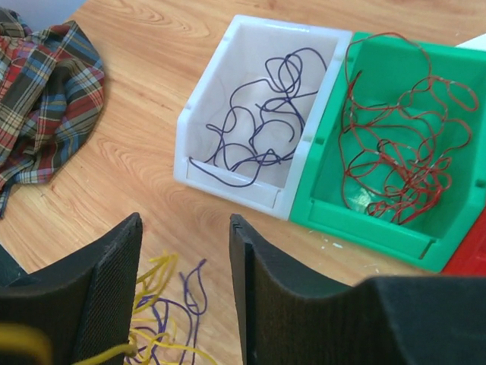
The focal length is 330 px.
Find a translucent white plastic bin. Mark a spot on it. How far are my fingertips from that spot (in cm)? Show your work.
Where the fingertips would meet: pixel (186, 223), depth ≈ 14.9 cm
Translucent white plastic bin: pixel (260, 38), depth ≈ 33.7 cm
Ahead = object depth - fingertip depth = 33.7 - 14.9 = 18.8 cm
Right of the fingertips ≈ 6.8 cm
Down from the fingertips ≈ -16.7 cm
Straight-line distance = √(ahead² + right² + down²) = √(18.8² + 6.8² + (-16.7)²) = 26.0 cm
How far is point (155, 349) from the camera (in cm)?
29.9
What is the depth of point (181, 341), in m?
0.30
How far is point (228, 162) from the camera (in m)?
0.35
